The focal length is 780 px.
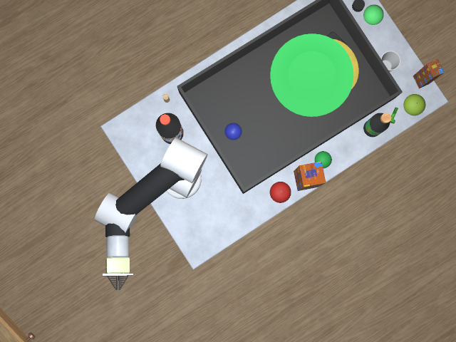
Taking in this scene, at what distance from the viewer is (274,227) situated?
3180mm

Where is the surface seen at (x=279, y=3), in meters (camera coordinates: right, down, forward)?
(0.215, -0.699, 3.259)

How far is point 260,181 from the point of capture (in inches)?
97.26

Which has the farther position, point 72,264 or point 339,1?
point 72,264

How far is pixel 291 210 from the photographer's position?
318.6cm

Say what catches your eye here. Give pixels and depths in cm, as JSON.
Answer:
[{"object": "plate", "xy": [311, 75], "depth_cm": 253.3}, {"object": "ball", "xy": [233, 131], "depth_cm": 254.5}]

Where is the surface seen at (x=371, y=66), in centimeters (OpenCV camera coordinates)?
(47.9, -34.9, 261.1)

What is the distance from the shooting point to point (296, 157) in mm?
2477

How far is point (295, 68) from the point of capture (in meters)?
2.536

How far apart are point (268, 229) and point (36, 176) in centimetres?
97.4

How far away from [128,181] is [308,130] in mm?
915

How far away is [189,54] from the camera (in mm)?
3240

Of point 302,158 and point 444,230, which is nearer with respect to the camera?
point 302,158

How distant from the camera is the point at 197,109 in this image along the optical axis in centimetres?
260.8

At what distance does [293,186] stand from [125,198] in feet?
1.841

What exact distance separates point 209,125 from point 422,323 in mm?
1262

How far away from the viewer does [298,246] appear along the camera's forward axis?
124.94 inches

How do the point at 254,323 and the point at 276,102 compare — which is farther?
the point at 254,323
